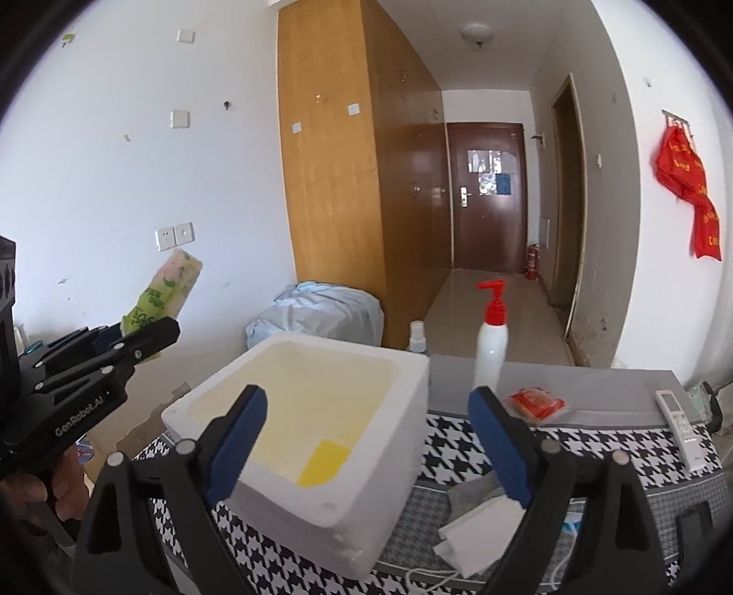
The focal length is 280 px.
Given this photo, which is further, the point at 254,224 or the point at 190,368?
the point at 254,224

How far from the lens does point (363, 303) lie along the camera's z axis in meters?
1.42

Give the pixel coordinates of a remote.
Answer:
[677, 423]

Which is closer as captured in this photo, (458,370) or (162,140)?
(458,370)

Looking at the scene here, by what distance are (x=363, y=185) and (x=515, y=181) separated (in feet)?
8.85

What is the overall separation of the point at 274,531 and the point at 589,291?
196.5 centimetres

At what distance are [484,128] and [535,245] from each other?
1.65m

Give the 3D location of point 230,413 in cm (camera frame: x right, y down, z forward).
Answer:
(-4.8, 3.6, 8.7)

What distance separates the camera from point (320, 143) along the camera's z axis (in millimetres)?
1287

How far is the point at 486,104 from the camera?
2.63 metres

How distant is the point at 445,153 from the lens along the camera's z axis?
3.00 meters

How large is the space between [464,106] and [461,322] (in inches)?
111.73

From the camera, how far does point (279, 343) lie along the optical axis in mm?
291

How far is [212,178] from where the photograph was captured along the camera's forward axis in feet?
3.38

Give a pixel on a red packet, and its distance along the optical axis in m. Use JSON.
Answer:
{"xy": [537, 403], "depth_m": 0.335}

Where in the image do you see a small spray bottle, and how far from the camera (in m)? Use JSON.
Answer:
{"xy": [418, 336], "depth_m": 0.381}

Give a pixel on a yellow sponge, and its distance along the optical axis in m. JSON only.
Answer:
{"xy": [323, 462], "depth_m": 0.273}

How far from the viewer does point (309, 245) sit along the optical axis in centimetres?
157.5

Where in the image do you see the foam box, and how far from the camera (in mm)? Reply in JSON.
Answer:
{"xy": [366, 466], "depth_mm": 141}

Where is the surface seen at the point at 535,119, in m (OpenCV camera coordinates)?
(2.071, -2.363, 2.365)

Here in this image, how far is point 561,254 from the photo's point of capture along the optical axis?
212.2 cm

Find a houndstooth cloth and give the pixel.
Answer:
(597, 449)

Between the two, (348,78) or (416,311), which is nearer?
(348,78)
